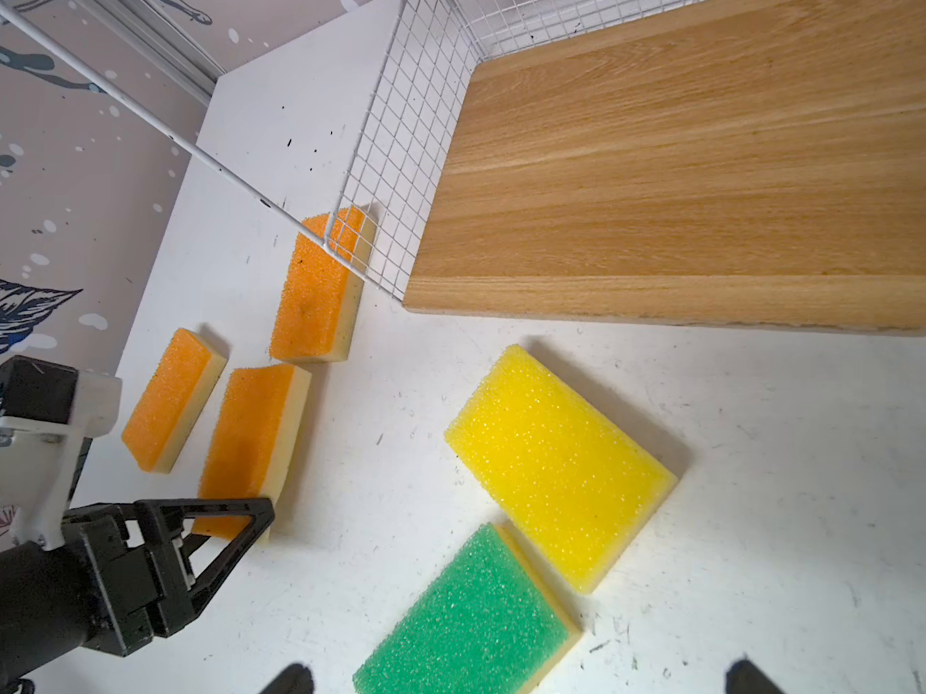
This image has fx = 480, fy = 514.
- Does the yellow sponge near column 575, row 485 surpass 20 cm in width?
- no
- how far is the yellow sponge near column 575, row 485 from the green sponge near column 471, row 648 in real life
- 9.2 cm
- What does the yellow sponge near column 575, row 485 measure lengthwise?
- 11.4 cm
